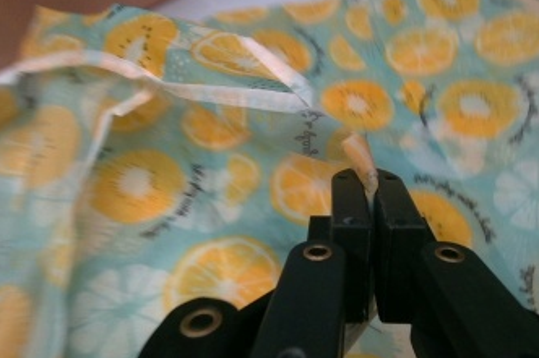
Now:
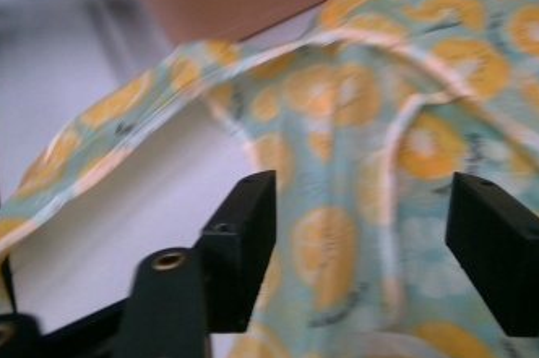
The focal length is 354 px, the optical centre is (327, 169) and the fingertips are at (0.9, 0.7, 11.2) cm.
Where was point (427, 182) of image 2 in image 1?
[134, 226]
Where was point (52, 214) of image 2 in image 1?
out of view
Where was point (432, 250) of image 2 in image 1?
[126, 304]
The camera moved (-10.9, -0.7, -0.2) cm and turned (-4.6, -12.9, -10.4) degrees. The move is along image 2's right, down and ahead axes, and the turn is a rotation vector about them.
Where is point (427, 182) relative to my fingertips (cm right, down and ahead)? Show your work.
In image 1: (134, 226)
Lens distortion: small
Without the rotation = (134, 226) rotated by (4.6, 12.9, 10.4) degrees = (224, 168)
Shift in x = 224 - 427 = -203 px
Pixels from centre = 224 - 327 = -103 px
Depth = (focal length * move right - pixels from centre * move ahead) / shift = (354 * (-10.9) - (-103) * (-0.2)) / (-203) = (-3858.6 - 20.6) / (-203) = -3879.2 / (-203) = 19.1 cm
Right of the camera = (x - centre x) * depth / focal length = (427 - 327) * 19.1 / 354 = 5.4 cm
Down from the camera = (y - centre y) * depth / focal length = (182 - 169) * 19.1 / 354 = 0.7 cm
From the fingertips = (right, down, depth) - fingertips = (5.4, 0.7, 19.1) - (0.9, 0.7, 11.2) = (4.5, 0.0, 7.9) cm
Between the fingers? no
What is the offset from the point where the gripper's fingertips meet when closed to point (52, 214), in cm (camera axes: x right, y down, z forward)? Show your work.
In image 1: out of view, so can't triangulate
Depth by eye: about 19.5 cm
Right of the camera: about -15.3 cm
Down from the camera: about 2.5 cm
From the fingertips = (right, down, depth) - fingertips = (-15.3, 2.5, 19.5) - (0.9, 0.7, 11.2) = (-16.2, 1.8, 8.3) cm
Between the fingers? no
